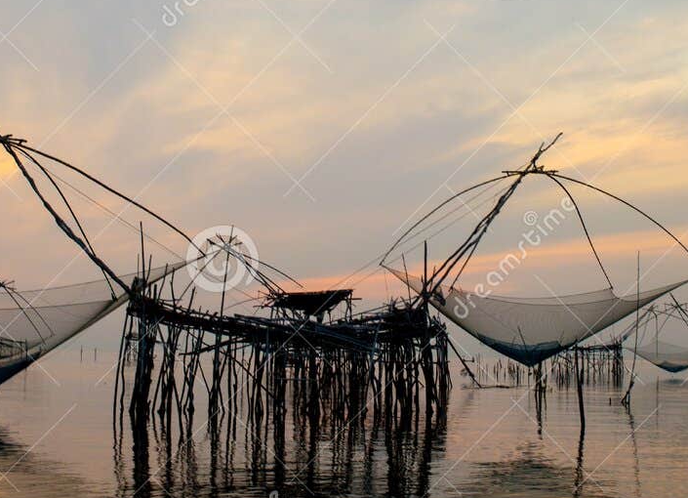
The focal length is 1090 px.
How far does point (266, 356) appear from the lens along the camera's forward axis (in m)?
21.0

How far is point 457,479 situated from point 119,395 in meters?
8.43

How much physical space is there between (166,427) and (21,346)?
4546 mm

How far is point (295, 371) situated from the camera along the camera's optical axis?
2398cm

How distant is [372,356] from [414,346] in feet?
6.80

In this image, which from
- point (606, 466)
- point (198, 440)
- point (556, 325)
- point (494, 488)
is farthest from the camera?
point (556, 325)

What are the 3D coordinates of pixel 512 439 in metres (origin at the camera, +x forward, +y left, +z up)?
(21.31, -3.25, -3.64)

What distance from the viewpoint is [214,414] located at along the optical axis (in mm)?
19681

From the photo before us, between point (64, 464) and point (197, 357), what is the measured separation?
5.34 meters

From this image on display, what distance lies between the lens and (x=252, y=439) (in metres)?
20.2

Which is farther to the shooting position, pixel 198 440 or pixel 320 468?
pixel 198 440

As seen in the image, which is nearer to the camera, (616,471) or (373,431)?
(616,471)

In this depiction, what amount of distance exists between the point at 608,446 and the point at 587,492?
624cm

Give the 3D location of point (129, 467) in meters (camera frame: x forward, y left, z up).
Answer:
(15.70, 3.00, -3.03)

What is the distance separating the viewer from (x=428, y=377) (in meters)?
21.7

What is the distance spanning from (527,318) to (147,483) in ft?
37.9

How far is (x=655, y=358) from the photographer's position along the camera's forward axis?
42713 mm

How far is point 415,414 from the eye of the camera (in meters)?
22.7

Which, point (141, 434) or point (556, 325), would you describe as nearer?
point (141, 434)

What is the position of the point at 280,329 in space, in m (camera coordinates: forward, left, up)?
(20.15, 1.15, -1.45)

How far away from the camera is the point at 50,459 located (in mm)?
16879

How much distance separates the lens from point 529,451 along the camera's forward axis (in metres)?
19.0

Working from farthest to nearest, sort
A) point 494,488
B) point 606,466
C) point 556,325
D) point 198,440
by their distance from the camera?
point 556,325
point 198,440
point 606,466
point 494,488
